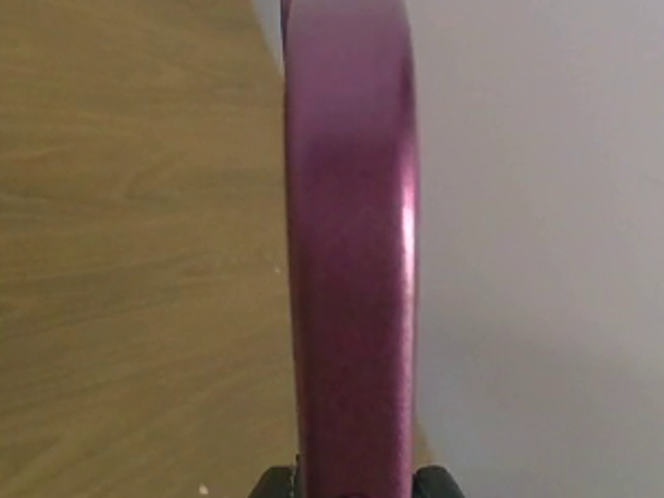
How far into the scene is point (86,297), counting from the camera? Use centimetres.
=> 49.7 centimetres, roughly.
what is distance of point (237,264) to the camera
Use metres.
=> I'd say 0.656 metres.
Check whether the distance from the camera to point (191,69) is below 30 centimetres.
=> nope
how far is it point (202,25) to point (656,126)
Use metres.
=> Roughly 0.423 metres in a straight line.
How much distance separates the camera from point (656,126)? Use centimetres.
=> About 78.2 centimetres.
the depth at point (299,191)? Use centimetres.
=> That's 4.9 centimetres.
